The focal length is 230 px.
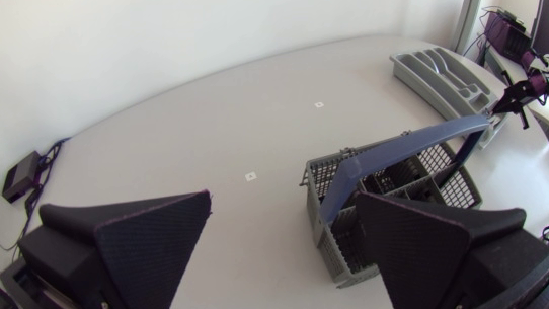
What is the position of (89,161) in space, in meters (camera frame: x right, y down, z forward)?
(-0.492, 0.030, 0.465)

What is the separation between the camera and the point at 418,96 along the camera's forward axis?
51.4cm

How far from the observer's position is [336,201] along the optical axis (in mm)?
196

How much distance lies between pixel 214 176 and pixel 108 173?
279 mm

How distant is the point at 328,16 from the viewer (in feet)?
2.11

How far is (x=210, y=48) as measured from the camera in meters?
0.58

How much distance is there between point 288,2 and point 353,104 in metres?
0.36

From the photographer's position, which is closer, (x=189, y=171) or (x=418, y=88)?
(x=189, y=171)

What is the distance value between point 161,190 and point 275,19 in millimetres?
546

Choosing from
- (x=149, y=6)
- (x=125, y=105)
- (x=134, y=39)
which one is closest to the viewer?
(x=149, y=6)

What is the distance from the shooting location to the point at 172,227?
7.3 cm

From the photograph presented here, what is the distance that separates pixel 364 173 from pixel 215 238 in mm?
273

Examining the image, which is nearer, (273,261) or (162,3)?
(273,261)

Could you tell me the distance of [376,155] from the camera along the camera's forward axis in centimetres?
16.7

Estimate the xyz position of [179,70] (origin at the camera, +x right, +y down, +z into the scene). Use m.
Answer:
(-0.274, -0.237, 0.588)

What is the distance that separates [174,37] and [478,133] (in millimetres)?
669

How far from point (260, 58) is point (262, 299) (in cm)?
64.0

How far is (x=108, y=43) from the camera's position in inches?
16.80

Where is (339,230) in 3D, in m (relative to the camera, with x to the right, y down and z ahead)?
(0.089, 0.106, 0.296)

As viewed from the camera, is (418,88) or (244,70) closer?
(418,88)

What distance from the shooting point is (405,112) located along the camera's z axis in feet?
1.58

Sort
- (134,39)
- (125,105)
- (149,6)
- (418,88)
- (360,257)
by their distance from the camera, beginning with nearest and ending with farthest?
(360,257)
(149,6)
(134,39)
(418,88)
(125,105)

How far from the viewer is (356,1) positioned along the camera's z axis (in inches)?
24.68
